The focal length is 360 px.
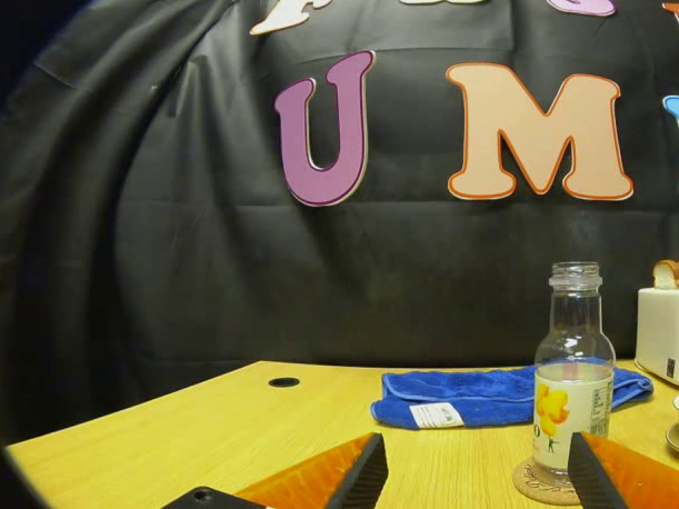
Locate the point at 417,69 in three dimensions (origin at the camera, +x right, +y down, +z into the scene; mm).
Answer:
(114, -416, 610)

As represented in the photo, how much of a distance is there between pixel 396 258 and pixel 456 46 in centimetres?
50.8

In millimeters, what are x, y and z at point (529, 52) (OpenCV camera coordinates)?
(326, -484, 542)

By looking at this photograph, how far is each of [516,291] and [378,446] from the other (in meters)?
0.493

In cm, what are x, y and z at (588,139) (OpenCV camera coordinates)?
(41.9, -25.4, 49.3)

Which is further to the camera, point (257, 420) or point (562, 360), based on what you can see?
point (257, 420)

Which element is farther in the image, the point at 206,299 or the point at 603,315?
the point at 206,299

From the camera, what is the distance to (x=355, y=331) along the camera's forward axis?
628 mm

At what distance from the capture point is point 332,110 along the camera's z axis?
26.10 inches

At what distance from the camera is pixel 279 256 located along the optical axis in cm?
67.9

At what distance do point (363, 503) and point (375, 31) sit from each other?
0.865 metres

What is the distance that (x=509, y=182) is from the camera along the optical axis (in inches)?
21.12

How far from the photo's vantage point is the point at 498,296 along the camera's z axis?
54.3 centimetres

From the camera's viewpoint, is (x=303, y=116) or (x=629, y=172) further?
(x=303, y=116)

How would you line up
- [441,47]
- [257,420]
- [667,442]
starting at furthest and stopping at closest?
[441,47]
[257,420]
[667,442]

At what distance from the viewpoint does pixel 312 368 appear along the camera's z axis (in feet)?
2.137

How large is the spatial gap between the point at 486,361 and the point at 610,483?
52.5cm

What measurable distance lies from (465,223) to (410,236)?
9.5 cm

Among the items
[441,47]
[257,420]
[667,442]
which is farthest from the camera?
[441,47]

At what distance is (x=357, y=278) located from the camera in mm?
627

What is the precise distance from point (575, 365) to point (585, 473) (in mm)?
114

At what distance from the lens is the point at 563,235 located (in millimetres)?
511

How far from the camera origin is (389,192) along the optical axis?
0.608 meters
